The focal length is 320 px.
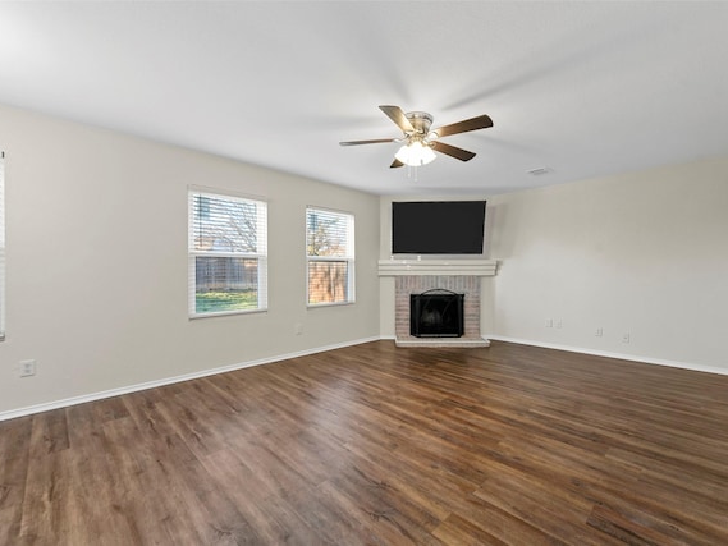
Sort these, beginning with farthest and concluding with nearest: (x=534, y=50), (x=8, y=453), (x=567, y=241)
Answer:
1. (x=567, y=241)
2. (x=8, y=453)
3. (x=534, y=50)

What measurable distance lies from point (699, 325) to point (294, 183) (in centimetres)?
544

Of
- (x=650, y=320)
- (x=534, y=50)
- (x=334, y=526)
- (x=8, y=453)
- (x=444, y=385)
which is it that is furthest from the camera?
(x=650, y=320)

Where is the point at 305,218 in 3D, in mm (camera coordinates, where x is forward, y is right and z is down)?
(4715, -837, -796)

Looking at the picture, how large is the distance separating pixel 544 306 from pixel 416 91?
4162mm

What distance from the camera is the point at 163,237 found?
3.50m

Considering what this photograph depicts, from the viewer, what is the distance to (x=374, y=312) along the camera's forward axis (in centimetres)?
567

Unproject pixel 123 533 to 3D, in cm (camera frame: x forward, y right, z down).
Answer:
(152, -109, 118)

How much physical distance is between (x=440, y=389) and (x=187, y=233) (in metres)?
3.19

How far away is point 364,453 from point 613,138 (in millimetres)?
3662

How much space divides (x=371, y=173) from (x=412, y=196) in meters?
1.47

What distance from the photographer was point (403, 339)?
209 inches

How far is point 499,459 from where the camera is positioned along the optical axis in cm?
199

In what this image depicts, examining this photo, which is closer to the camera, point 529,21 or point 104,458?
point 529,21

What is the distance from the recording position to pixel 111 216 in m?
3.20

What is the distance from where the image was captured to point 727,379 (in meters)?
3.36

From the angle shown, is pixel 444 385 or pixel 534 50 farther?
pixel 444 385

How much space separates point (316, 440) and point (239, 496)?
2.09ft

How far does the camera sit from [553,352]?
4.65 m

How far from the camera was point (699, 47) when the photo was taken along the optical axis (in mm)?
1767

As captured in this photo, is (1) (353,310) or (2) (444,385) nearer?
(2) (444,385)

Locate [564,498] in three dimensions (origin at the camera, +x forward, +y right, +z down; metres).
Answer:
(1.63, 1.05, 1.18)

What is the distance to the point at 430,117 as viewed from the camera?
2596 mm
